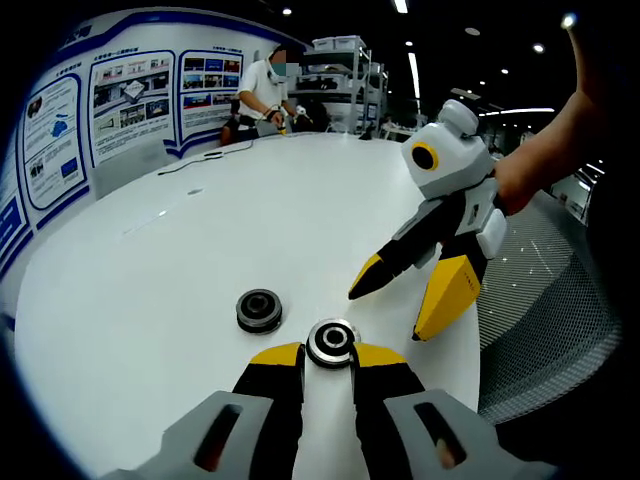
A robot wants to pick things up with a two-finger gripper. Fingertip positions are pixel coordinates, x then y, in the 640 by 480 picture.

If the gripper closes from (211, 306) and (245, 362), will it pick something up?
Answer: No

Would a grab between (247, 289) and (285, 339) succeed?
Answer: Yes

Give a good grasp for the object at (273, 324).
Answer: [[227, 323], [292, 305]]

